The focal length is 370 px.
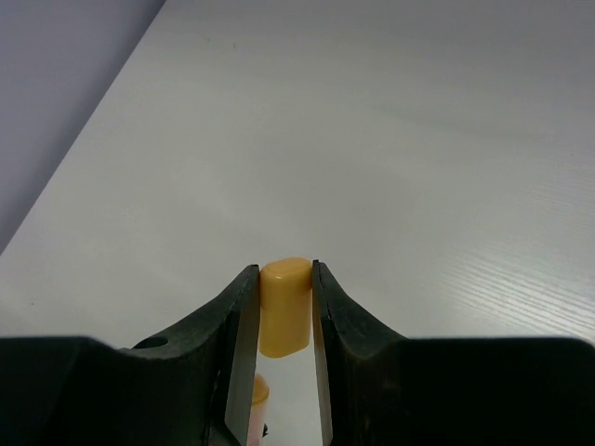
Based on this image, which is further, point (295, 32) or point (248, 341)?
point (295, 32)

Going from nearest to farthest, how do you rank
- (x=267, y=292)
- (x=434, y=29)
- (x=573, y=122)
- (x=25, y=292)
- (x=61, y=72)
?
(x=267, y=292) → (x=573, y=122) → (x=434, y=29) → (x=25, y=292) → (x=61, y=72)

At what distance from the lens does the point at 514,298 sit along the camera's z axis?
302 mm

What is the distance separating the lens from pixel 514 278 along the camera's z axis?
12.11 inches

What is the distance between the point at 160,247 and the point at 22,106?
0.986 feet

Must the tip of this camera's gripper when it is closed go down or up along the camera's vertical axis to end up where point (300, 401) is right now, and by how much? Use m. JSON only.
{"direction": "down", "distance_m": 0.136}

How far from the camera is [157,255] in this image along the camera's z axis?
42.4 centimetres

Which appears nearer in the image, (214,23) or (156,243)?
(156,243)

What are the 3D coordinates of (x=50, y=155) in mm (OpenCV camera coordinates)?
(-380, -107, 556)

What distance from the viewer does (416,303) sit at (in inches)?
12.74

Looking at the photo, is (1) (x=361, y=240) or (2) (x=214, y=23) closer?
(1) (x=361, y=240)

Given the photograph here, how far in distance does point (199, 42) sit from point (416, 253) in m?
0.44

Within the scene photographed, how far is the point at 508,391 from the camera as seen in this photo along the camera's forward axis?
3.1cm

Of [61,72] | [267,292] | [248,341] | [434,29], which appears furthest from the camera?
[61,72]

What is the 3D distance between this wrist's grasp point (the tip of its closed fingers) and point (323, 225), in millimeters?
230

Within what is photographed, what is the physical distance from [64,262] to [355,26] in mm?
475

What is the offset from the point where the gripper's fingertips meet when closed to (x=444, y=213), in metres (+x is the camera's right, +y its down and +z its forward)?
(0.142, -0.031, 0.195)

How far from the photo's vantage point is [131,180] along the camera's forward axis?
1.576 ft

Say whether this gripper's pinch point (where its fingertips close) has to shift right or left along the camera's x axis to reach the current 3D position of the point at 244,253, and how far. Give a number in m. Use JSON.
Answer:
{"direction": "left", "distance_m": 0.052}

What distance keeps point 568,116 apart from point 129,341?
496 mm

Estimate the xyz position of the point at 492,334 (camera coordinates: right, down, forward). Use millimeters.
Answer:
(158, 89, 298)

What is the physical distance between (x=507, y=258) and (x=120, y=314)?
39.9cm

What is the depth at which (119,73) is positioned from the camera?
0.57 metres

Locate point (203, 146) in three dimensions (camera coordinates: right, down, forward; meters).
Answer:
(-0.121, -0.100, 0.464)

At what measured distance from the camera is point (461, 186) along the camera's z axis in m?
0.35

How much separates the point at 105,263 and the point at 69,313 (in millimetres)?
71

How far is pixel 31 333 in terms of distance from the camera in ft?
1.45
